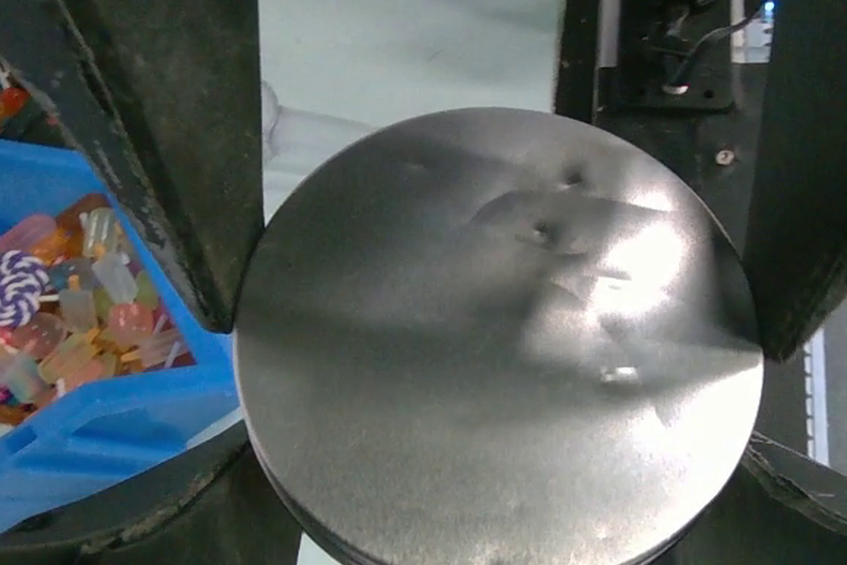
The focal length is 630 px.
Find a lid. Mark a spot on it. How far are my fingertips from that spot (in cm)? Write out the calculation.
Where the fingertips would meet: pixel (497, 398), depth ≈ 14.9 cm
Lid: pixel (501, 354), depth ≈ 9.3 cm
Ahead = object depth − fingertip depth = 9.3 − 14.9 = -5.6 cm
Right of the fingertips ≈ 0.1 cm
Down from the fingertips ≈ -1.3 cm
Straight-line distance = √(ahead² + right² + down²) = √((-5.6)² + 0.1² + (-1.3)²) = 5.7 cm
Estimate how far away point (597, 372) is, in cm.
9.3
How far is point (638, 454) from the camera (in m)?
0.088
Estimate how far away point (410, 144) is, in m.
0.108
